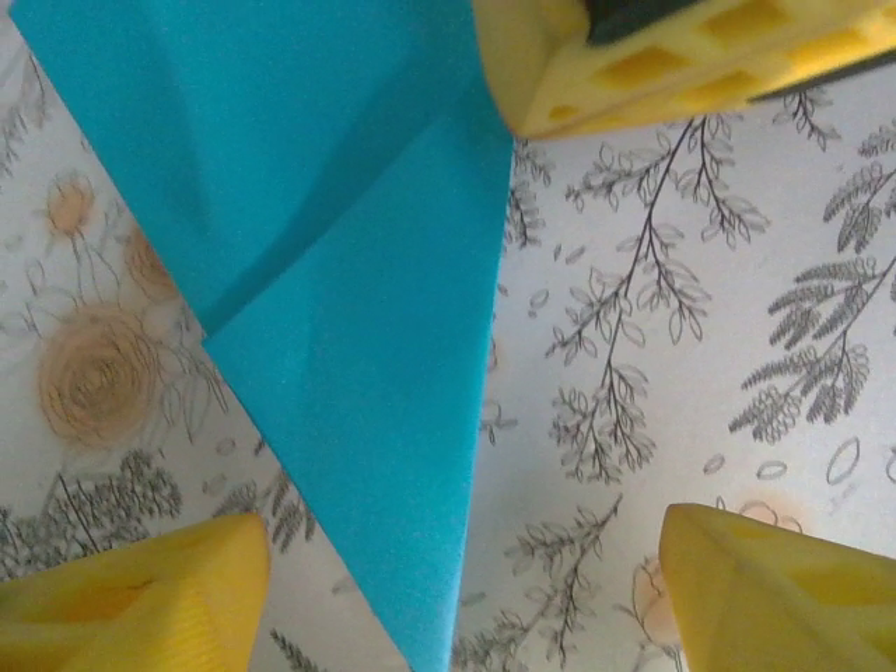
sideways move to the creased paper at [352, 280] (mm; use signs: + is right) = -26
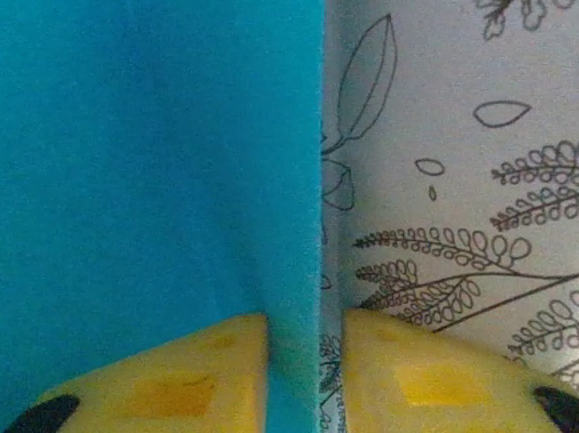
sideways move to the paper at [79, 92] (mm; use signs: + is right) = -41
